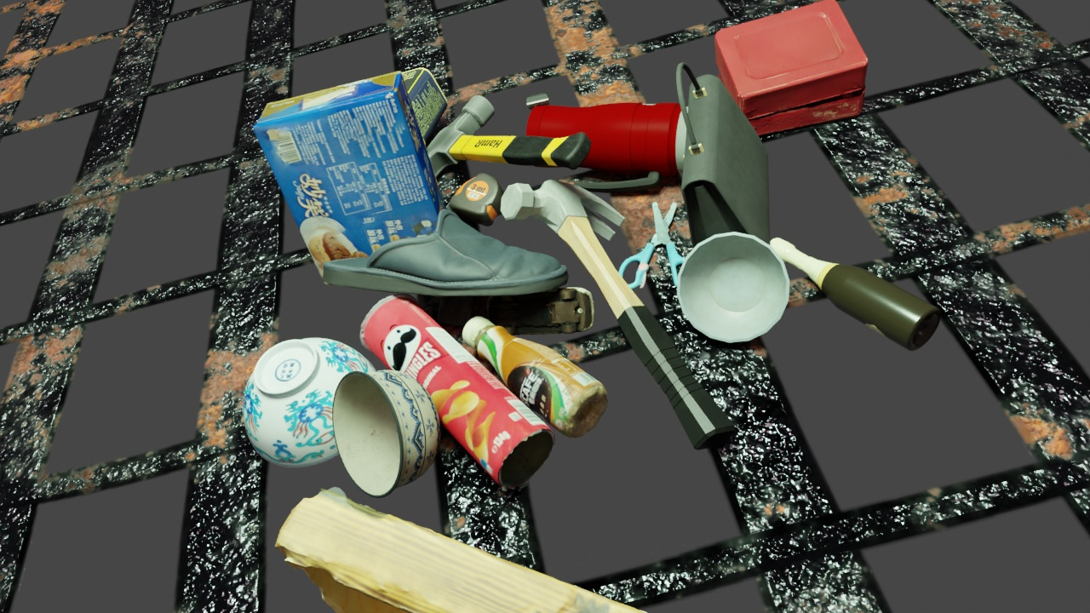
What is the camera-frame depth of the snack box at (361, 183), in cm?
87.0
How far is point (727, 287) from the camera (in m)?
0.748
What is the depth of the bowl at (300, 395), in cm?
78.8
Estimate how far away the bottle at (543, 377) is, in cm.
75.9
